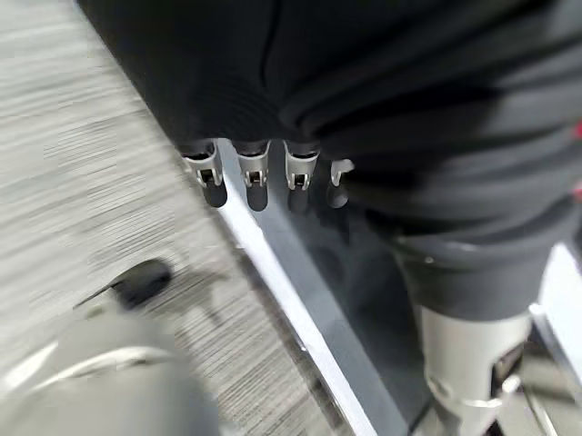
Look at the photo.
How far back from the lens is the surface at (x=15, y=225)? 50.1 cm
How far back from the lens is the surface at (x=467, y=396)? 7.2 cm
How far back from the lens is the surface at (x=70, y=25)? 59.2 cm
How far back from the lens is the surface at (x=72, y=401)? 11.4 cm
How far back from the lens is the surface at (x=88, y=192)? 55.6 cm
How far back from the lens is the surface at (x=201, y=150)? 12.5 cm
